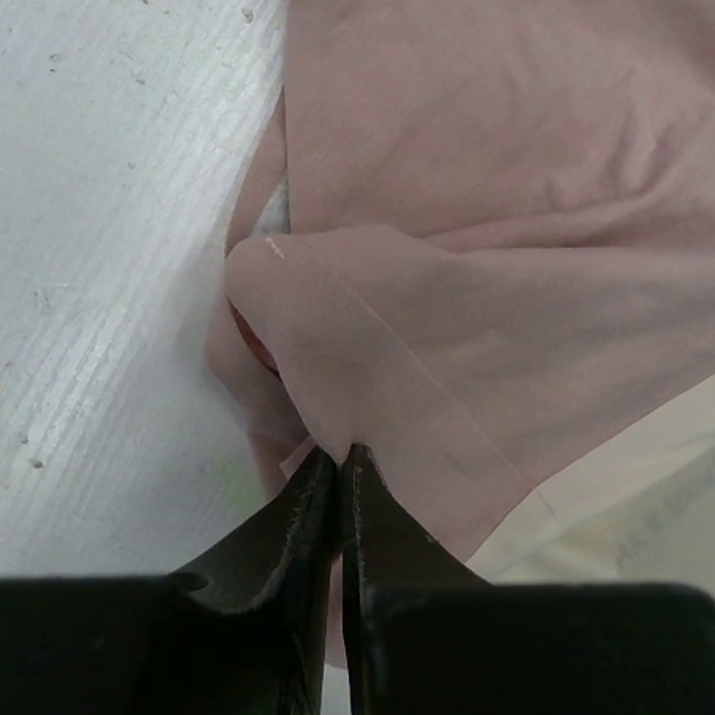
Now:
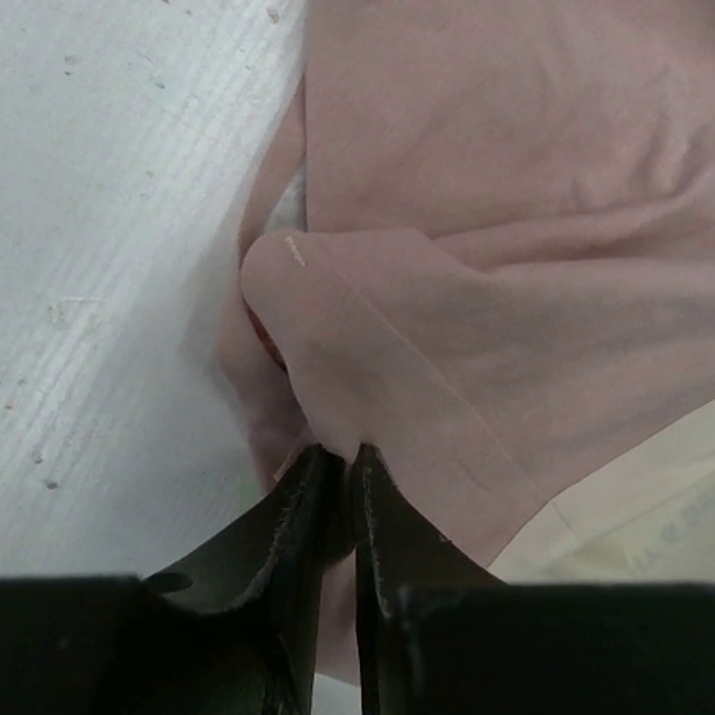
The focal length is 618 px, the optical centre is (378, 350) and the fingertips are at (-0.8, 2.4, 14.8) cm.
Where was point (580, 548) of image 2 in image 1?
[564, 535]
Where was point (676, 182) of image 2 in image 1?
[644, 179]
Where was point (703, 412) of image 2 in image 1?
[681, 400]
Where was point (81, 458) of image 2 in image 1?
[66, 438]
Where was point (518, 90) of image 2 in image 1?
[489, 98]
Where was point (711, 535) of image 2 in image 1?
[694, 524]
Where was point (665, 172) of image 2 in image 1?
[633, 171]
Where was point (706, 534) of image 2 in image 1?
[690, 522]
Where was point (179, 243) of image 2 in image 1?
[159, 233]
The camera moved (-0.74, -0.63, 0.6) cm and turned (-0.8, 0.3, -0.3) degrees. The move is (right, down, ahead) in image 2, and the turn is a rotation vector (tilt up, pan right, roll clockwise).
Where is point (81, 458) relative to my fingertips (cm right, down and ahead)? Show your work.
Same point in image 1: (66, 438)
Lens distortion: small
Without the rotation = (66, 438) rotated by (0.8, -0.3, 0.3) degrees = (62, 428)
Disparity in y = 428 - 458 = -30 px
Pixels from centre = 428 - 350 = 78 px
Depth = (focal length * move down - pixels from centre * move ahead) / disparity = (618 * (-0.63) - 78 * 0.6) / (-30) = (-389.34 - 46.8) / (-30) = -436.14 / (-30) = 14.5 cm
Right of the camera = (x - centre x) * depth / focal length = (81 - 378) * 14.5 / 618 = -7.0 cm
Down from the camera = (y - centre y) * depth / focal length = (458 - 350) * 14.5 / 618 = 2.5 cm
Offset = (right, down, depth) - fingertips = (-7.0, 2.5, 14.5) - (-0.8, 2.4, 14.8) = (-6.2, 0.1, -0.3) cm
Is that point where the fingertips would close? no
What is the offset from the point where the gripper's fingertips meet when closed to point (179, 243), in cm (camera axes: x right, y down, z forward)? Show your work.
Same point in image 1: (159, 233)
Lens distortion: small
Without the rotation = (159, 233) rotated by (0.8, -0.3, 0.3) degrees = (155, 223)
Disparity in x = 155 - 179 = -24 px
Pixels from centre = 155 - 378 = -223 px
Depth = (focal length * move right - pixels from centre * move ahead) / disparity = (618 * (-0.74) - (-223) * 0.6) / (-24) = (-457.32 - (-133.8)) / (-24) = -323.52 / (-24) = 13.5 cm
Right of the camera = (x - centre x) * depth / focal length = (179 - 378) * 13.5 / 618 = -4.3 cm
Down from the camera = (y - centre y) * depth / focal length = (243 - 350) * 13.5 / 618 = -2.3 cm
Offset = (right, down, depth) - fingertips = (-4.3, -2.3, 13.5) - (-0.8, 2.4, 14.8) = (-3.5, -4.7, -1.3) cm
Is that point where the fingertips would close? no
